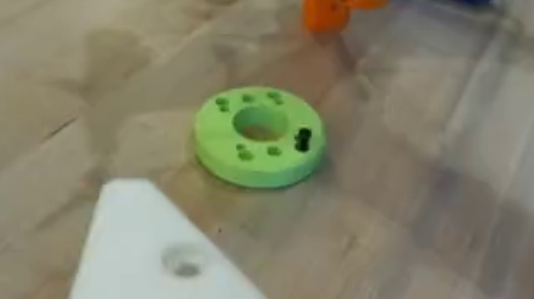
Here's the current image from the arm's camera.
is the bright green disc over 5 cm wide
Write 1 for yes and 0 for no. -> 1
